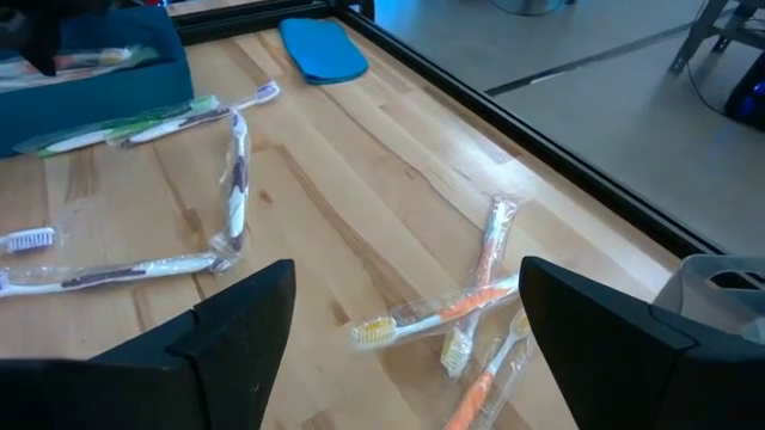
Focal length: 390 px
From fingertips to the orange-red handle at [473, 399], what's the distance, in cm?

17.7 centimetres.

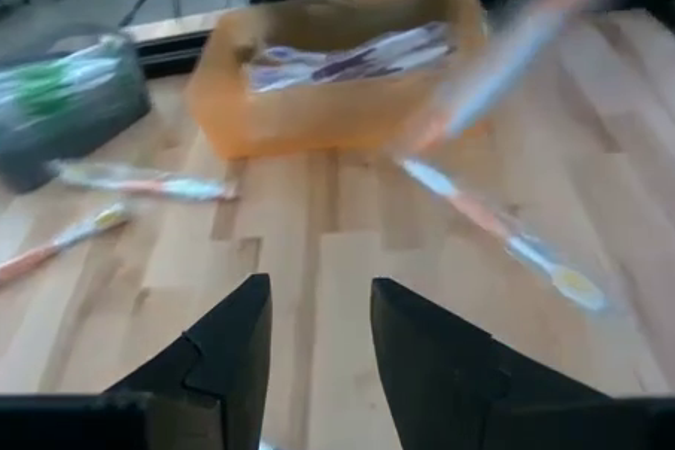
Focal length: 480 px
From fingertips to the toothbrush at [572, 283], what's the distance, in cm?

23.9 centimetres.

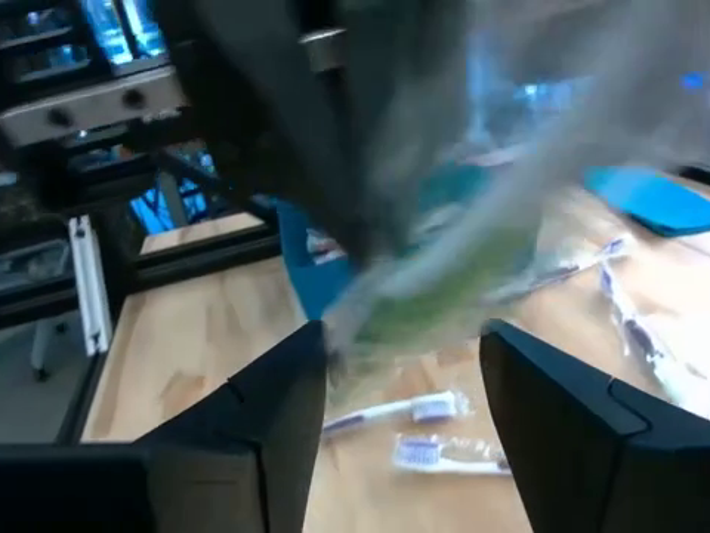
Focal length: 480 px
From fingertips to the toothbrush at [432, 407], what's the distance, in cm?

24.7 centimetres.

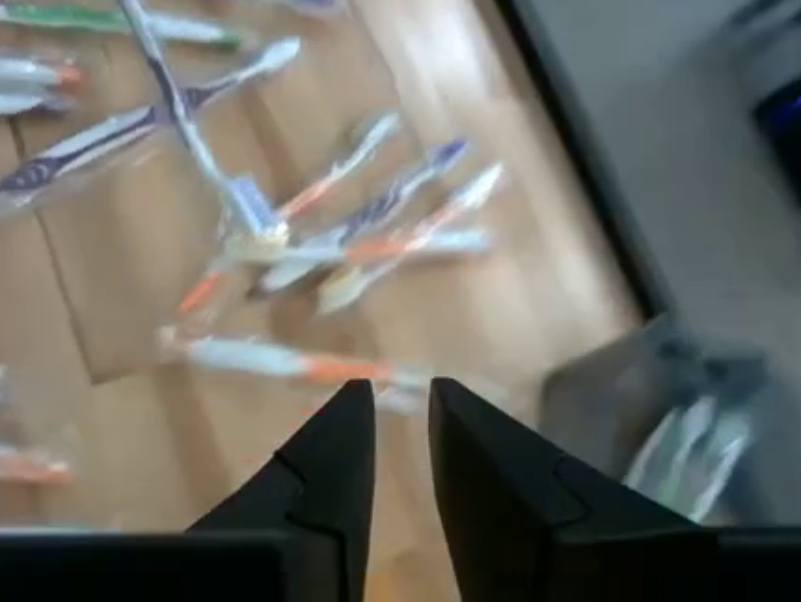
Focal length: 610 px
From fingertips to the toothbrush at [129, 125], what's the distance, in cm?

25.4 centimetres.

